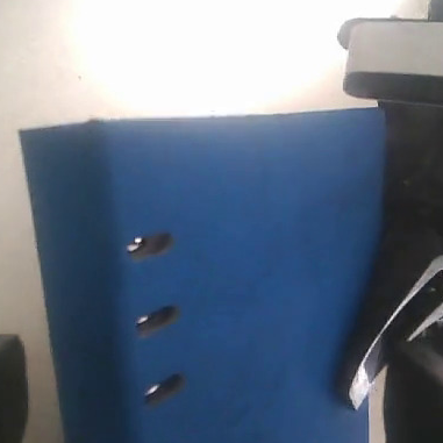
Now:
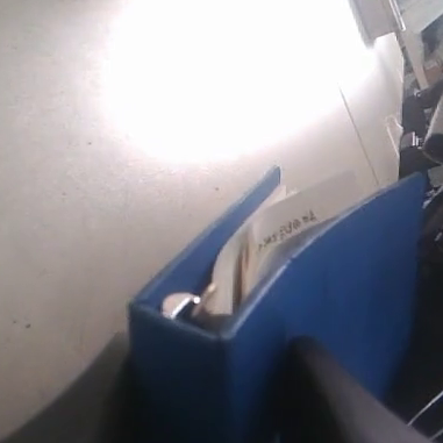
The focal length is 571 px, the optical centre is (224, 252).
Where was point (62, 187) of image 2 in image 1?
hidden
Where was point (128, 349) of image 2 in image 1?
on the gripper
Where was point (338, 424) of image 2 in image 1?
on the gripper
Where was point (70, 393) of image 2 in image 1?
on the gripper
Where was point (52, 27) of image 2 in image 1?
out of view
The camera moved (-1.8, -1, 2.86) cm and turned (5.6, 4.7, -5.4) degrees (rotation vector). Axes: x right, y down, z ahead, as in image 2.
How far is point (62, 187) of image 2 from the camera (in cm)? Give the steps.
Match in image 1: hidden, so can't triangulate
Depth: about 20.6 cm
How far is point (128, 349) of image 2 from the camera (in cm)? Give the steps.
Match in image 1: it moves with the camera, so can't triangulate
Depth: about 10.8 cm
